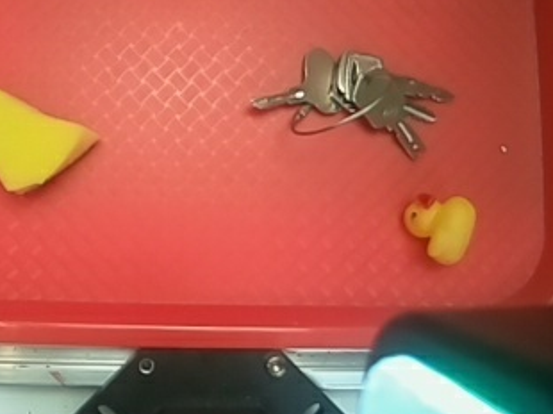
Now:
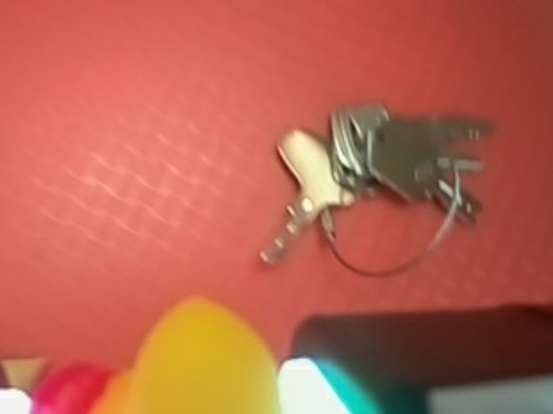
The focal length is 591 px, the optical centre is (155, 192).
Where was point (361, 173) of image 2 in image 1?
[348, 99]
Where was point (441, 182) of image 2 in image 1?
[400, 123]
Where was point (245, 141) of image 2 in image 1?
[280, 47]
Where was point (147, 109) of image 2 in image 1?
[222, 3]
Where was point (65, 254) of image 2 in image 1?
[134, 78]
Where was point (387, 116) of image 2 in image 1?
[380, 67]
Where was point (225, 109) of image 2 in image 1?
[274, 21]
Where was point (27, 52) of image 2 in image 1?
out of view
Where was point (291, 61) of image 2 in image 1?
[331, 5]
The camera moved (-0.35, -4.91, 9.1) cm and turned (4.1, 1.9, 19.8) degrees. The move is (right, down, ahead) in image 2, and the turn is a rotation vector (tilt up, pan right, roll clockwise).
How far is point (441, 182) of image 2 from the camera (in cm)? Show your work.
In image 1: (400, 123)
Lens distortion: small
Without the rotation = (400, 123) rotated by (-4.1, -1.9, -19.8) degrees = (346, 92)
Disparity in x = 346 − 441 = -95 px
Pixels from centre = 346 − 155 = 191 px
Depth = (focal length × move right − pixels from centre × move ahead) ÷ disparity = (591 × (-0.35) − 191 × 9.1) ÷ (-95) = (-206.85 − 1738.1) ÷ (-95) = -1944.95 ÷ (-95) = 20.5 cm
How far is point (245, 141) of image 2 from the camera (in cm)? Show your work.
In image 1: (280, 47)
Lens distortion: small
Without the rotation = (280, 47) rotated by (-4.1, -1.9, -19.8) degrees = (210, 61)
Disparity in y = 61 − 141 = -80 px
Pixels from centre = 61 − 192 = -131 px
Depth = (focal length × move down − pixels from centre × move ahead) ÷ disparity = (591 × (-4.91) − (-131) × 9.1) ÷ (-80) = (-2901.81 − (-1192.1)) ÷ (-80) = -1709.71 ÷ (-80) = 21.4 cm
